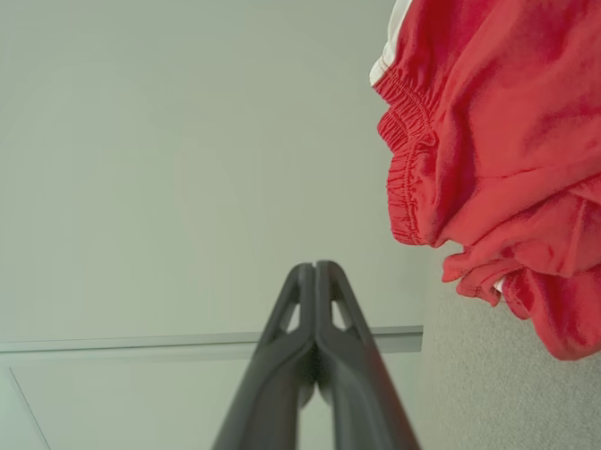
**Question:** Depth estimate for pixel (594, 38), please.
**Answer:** Somewhere near 12.6 cm.

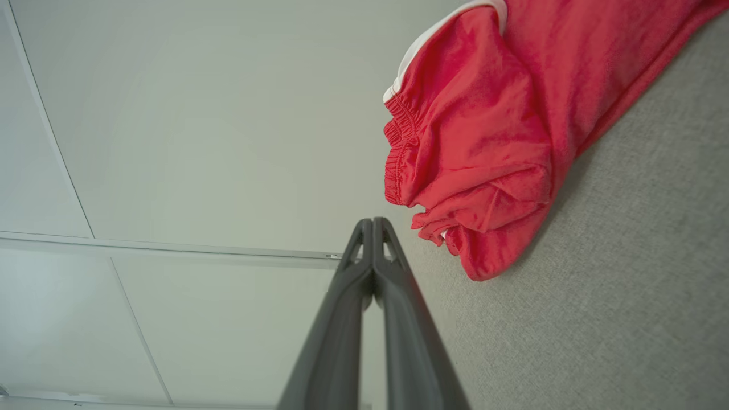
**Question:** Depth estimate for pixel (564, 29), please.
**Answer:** Somewhere near 11.5 cm.

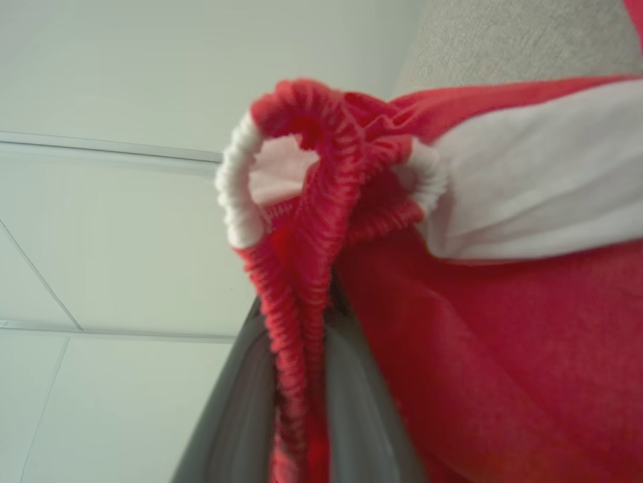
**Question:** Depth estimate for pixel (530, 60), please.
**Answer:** Somewhere near 15.9 cm.

